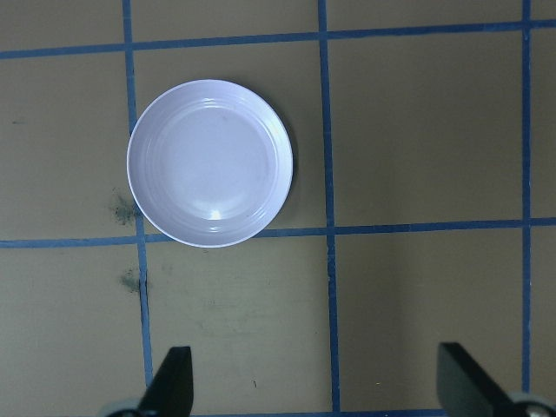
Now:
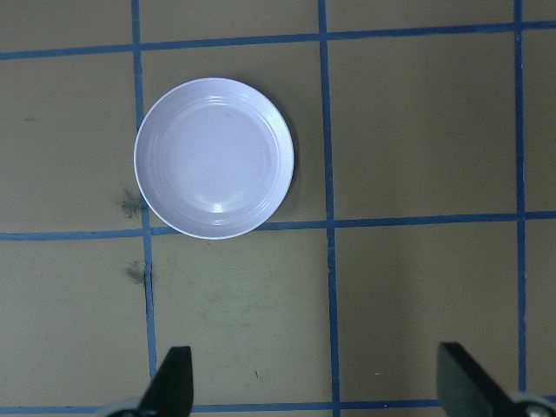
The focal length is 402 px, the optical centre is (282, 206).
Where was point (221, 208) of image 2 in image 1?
[217, 215]
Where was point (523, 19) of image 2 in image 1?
[532, 17]
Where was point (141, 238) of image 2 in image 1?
[135, 245]
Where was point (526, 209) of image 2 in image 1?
[532, 216]
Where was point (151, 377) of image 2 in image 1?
[148, 384]
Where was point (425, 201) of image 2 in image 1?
[428, 208]
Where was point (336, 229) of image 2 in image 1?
[336, 236]
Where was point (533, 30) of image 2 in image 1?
[542, 29]
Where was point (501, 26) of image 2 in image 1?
[509, 25]
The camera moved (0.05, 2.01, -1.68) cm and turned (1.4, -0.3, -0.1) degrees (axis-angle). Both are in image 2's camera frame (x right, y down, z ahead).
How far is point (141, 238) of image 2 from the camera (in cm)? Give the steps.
Match in image 1: (135, 245)
Lens distortion: small
With the camera's turn undone = (135, 245) rotated by (-1.4, 0.3, 0.1) degrees = (137, 255)
Shift in y = 255 - 238 = 17 px
Pixels from centre = 255 - 206 = 49 px
Depth = (focal length * move down - pixels from centre * move ahead) / shift = (402 * 2.01 - 49 * (-1.68)) / 17 = (808.02 - (-82.32)) / 17 = 890.34 / 17 = 52.4 cm
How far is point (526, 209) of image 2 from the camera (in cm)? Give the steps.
Match in image 1: (532, 216)
Lens distortion: small
With the camera's turn undone = (532, 216) rotated by (-1.4, 0.3, 0.1) degrees = (535, 226)
Shift in y = 226 - 209 = 17 px
Pixels from centre = 226 - 206 = 20 px
Depth = (focal length * move down - pixels from centre * move ahead) / shift = (402 * 2.01 - 20 * (-1.68)) / 17 = (808.02 - (-33.6)) / 17 = 841.62 / 17 = 49.5 cm
